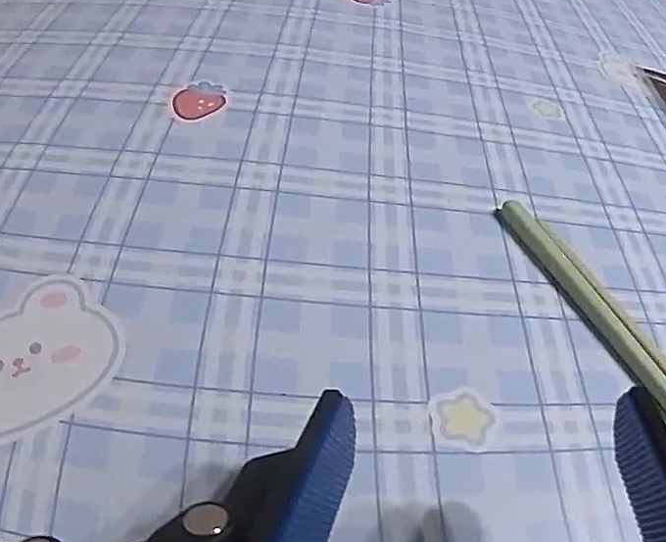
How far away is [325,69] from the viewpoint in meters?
0.288

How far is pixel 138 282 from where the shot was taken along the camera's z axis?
18.9 centimetres

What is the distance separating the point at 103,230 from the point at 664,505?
0.618 ft

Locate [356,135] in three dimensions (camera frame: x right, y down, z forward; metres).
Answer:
(0.009, -0.057, 0.253)

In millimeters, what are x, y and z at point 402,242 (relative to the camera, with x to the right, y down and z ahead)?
(24, -10, 214)

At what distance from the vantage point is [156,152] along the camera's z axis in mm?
233

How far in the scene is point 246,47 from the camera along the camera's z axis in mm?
296

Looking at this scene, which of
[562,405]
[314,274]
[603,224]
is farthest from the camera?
[603,224]

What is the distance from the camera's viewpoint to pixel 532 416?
0.169 m

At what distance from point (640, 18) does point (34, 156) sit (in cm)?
45.1

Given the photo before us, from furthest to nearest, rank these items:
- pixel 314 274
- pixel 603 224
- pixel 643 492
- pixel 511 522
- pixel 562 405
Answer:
pixel 603 224
pixel 314 274
pixel 562 405
pixel 511 522
pixel 643 492

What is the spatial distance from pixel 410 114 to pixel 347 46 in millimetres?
68

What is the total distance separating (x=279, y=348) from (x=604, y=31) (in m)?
0.352

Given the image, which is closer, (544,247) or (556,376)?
(556,376)

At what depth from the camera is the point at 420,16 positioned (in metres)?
0.347

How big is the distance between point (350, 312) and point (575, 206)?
115mm

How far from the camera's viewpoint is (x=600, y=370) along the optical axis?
0.182 metres

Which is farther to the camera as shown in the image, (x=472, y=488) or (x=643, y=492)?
(x=472, y=488)

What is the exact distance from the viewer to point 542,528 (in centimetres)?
14.5

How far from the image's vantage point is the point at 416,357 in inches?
7.11

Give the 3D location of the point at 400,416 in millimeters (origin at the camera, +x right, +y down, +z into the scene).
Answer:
(18, 41, 167)

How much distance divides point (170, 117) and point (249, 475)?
0.190m

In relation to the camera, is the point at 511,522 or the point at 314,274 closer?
the point at 511,522
